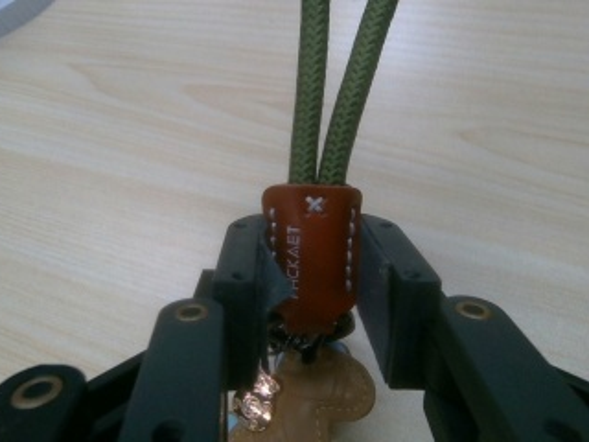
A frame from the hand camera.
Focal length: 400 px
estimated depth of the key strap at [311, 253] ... 9.0 centimeters
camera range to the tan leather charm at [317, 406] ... 9.4 centimeters
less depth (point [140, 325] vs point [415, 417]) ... point [415, 417]
